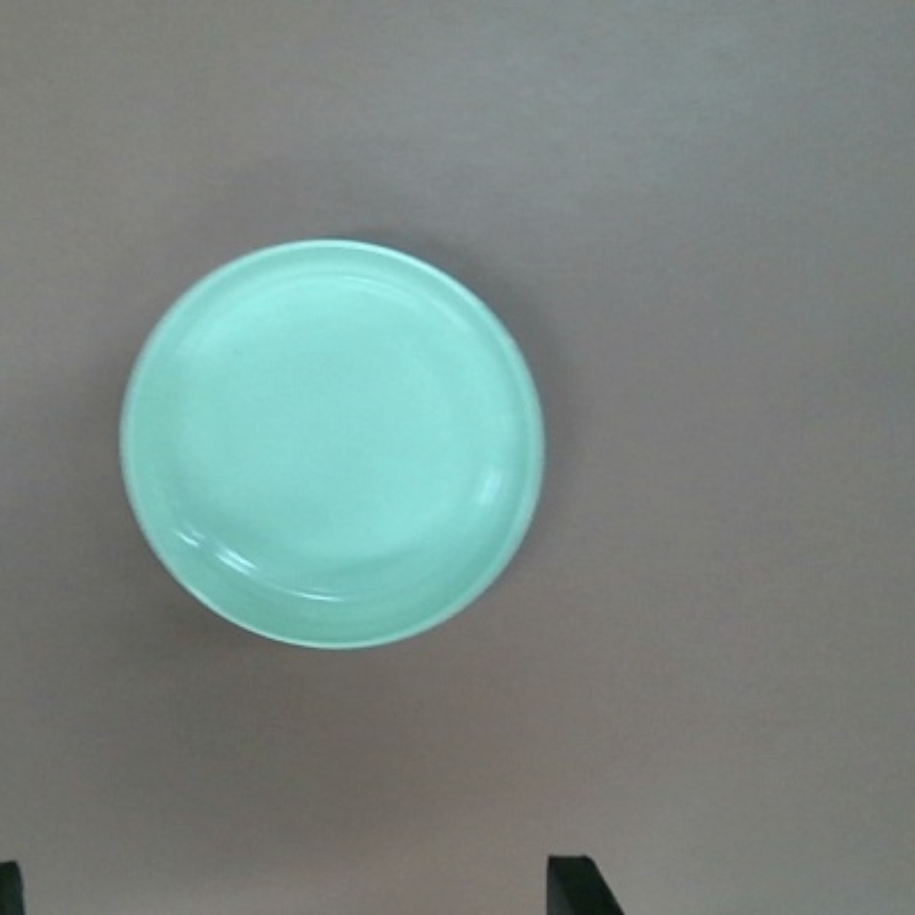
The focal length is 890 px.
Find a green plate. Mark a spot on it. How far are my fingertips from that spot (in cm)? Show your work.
Where the fingertips would meet: at (285, 875), depth ≈ 16.4 cm
Green plate: at (332, 442), depth ≈ 44.1 cm
Forward = object depth - fingertip depth = 44.1 - 16.4 = 27.7 cm
Right of the fingertips ≈ 0.5 cm
Down from the fingertips ≈ -11.4 cm
Distance = √(forward² + right² + down²) = √(27.7² + 0.5² + (-11.4)²) = 30.0 cm
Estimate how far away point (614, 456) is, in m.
0.438
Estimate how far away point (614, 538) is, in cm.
45.3
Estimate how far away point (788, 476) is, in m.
0.436
